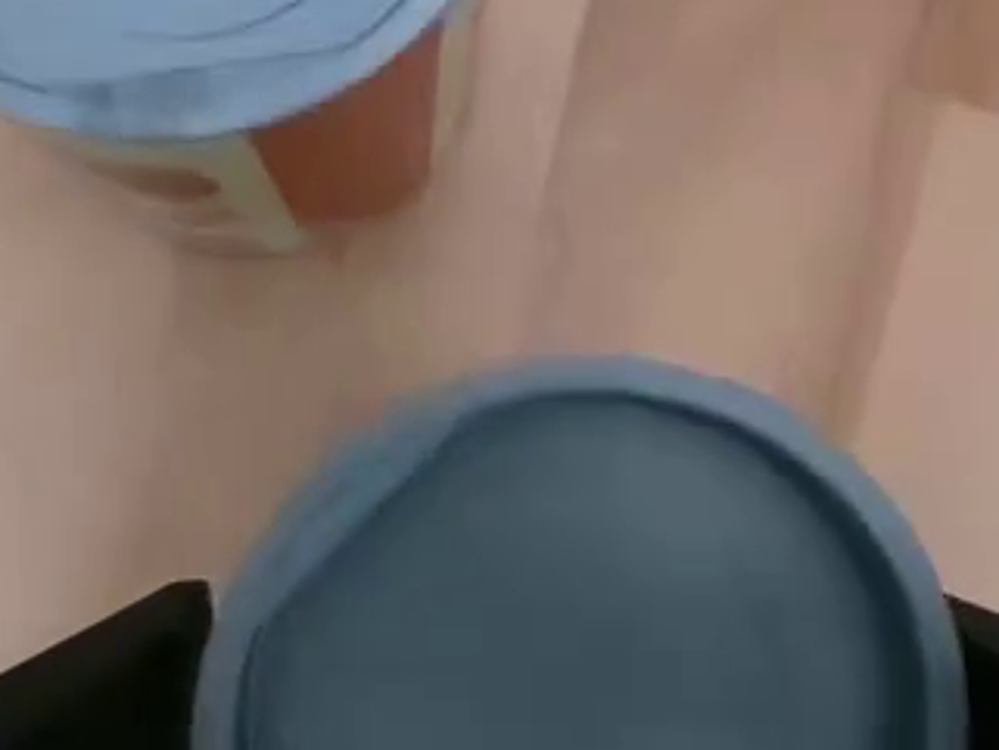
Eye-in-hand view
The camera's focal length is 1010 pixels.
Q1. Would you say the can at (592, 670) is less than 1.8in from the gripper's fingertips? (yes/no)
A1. Yes

